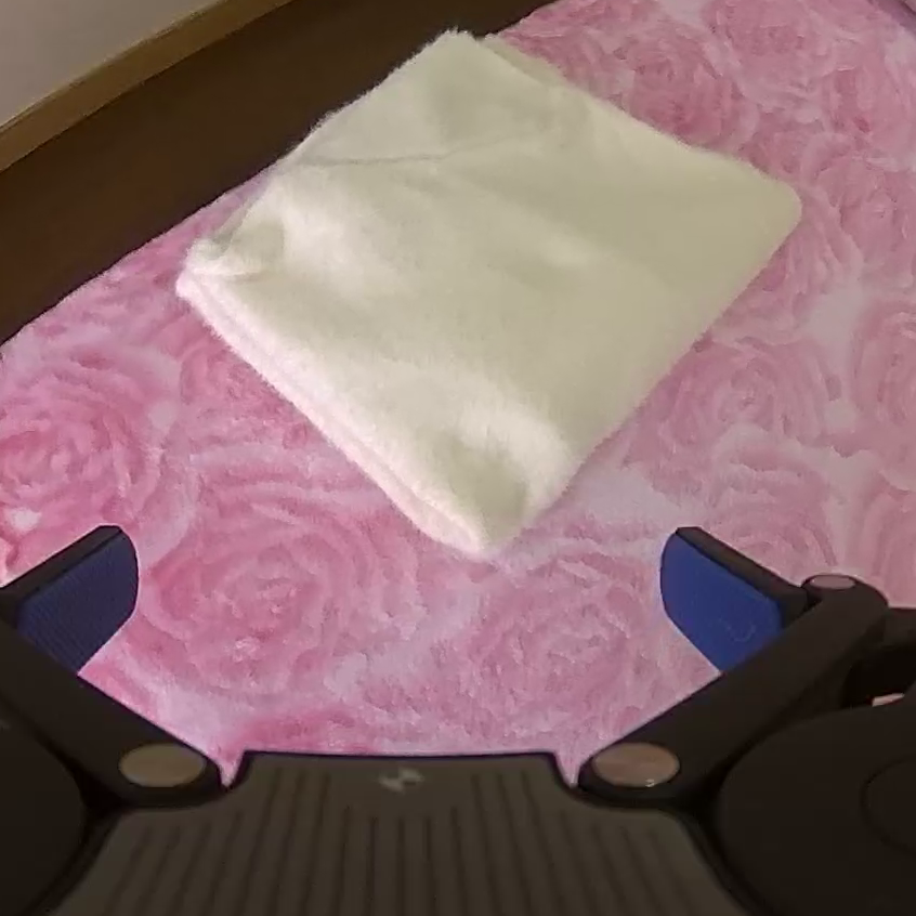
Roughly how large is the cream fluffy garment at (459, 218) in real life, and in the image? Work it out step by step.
True size ~ 21.9 cm
Edges: (344, 108), (646, 398)
Size in the image = sqrt((646 - 344)**2 + (398 - 108)**2) = 419 px
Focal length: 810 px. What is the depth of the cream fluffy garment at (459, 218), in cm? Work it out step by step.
Distance from the camera = focal length * true size / size in the image = 810 * 21.9 / 419 = 42.3 cm
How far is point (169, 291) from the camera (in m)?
0.440
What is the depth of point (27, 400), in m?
0.403
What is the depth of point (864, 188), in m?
0.527
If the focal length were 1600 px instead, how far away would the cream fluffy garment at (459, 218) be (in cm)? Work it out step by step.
Distance from the camera = focal length * true size / size in the image = 1600 * 21.9 / 419 = 83.6 cm
